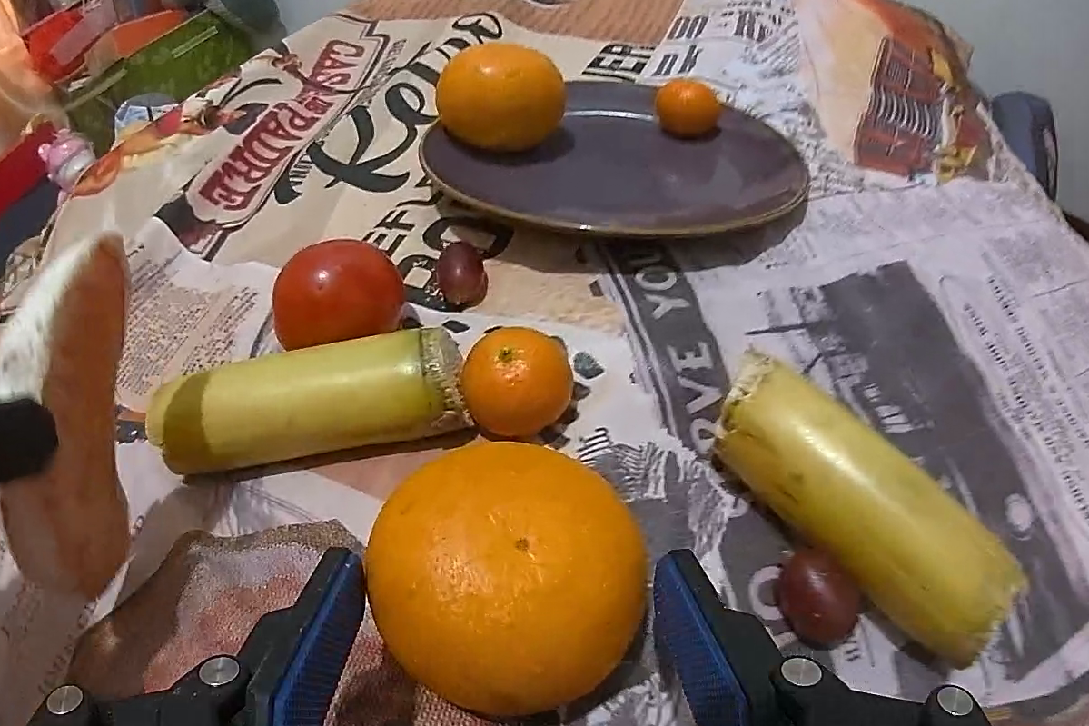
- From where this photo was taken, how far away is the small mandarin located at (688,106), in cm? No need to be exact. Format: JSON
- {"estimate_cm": 26}
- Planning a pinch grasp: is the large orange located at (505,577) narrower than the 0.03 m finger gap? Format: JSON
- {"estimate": false}
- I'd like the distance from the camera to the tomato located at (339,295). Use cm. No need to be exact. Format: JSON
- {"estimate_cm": 18}
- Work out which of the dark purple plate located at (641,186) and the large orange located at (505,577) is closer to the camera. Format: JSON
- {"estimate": "large orange"}
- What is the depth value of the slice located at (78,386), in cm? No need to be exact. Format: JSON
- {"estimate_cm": 11}
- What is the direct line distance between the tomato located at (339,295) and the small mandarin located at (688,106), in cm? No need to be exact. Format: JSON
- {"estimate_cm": 22}
